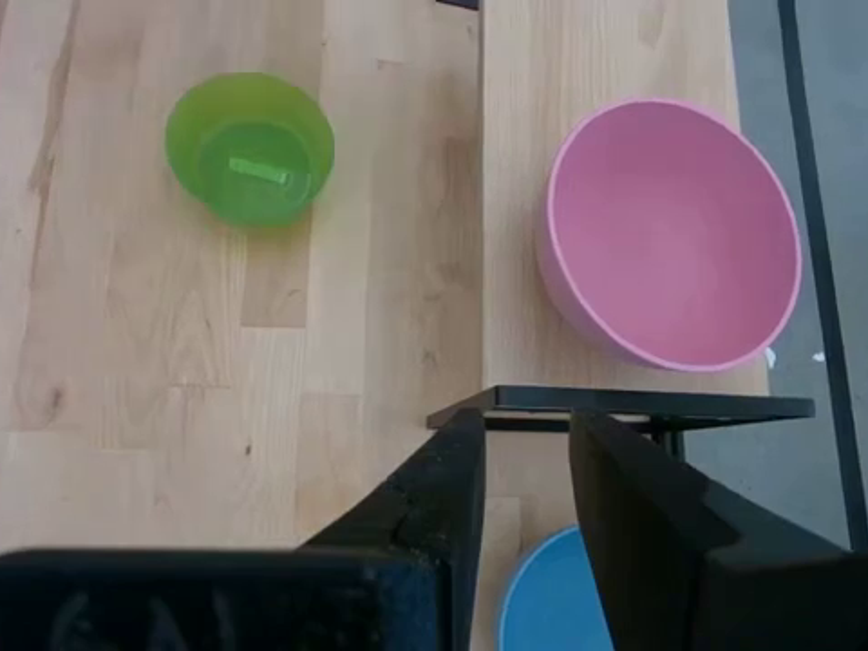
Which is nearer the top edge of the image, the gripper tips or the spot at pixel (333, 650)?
The gripper tips.

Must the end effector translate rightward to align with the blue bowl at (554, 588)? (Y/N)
Y.

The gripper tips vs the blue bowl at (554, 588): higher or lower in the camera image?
Higher.

